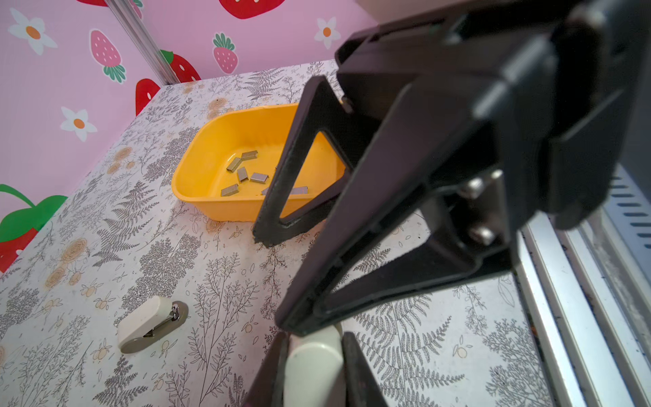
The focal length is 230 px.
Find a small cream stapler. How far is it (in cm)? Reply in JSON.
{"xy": [159, 315], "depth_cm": 23.3}
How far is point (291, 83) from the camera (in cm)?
49.8
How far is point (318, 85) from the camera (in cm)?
10.0
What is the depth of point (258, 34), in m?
0.558
